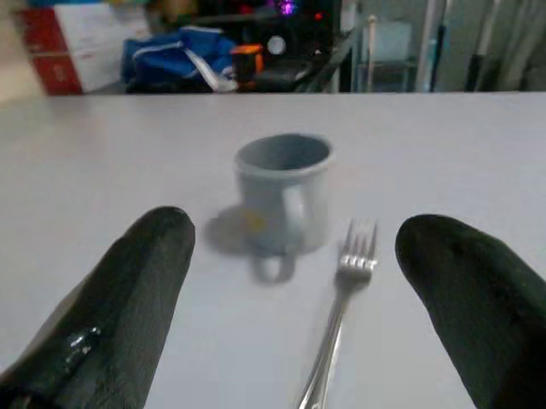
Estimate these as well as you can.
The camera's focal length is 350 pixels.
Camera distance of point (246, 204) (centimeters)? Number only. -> 27.1
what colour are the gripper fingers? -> Dark grey to black
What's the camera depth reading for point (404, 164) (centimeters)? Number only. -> 39.9
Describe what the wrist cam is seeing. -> A light-coloured mug and a metal fork sit on a white table between two dark gripper fingers, with blurry clutter in the background.
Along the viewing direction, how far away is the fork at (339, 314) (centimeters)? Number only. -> 22.7
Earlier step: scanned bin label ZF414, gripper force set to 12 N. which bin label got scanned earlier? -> The scanned bin label was ZF414.
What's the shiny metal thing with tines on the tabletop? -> It's a fork.
